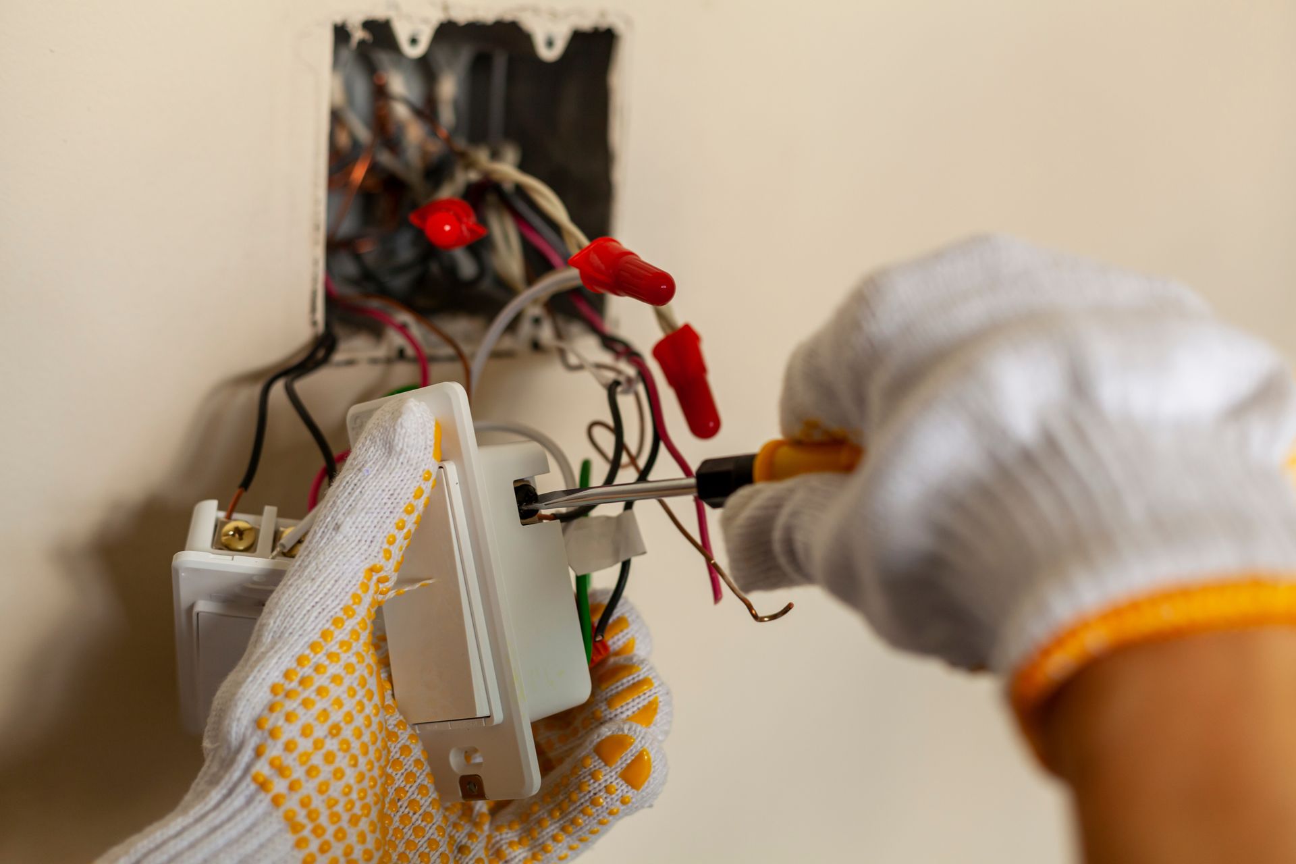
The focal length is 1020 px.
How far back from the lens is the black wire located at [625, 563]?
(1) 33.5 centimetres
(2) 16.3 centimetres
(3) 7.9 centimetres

(1)

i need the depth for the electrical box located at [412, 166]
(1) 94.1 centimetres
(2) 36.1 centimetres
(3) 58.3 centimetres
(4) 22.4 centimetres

(2)

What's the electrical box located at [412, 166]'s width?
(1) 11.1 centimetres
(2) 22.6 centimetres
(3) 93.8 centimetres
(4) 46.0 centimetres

(1)

